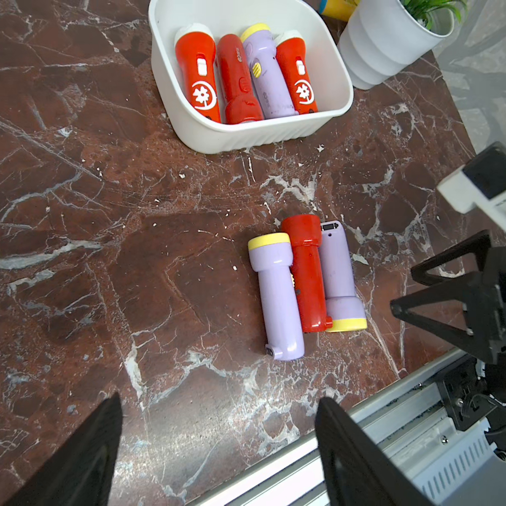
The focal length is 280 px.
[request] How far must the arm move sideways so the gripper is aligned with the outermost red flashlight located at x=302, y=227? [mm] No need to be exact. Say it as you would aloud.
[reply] Right: ninety-five millimetres
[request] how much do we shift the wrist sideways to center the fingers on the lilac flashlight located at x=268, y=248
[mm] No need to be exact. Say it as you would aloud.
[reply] Right: fifty-three millimetres
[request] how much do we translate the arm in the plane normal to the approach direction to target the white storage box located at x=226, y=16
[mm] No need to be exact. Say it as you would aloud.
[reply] Right: twelve millimetres / up: one hundred seventy-two millimetres
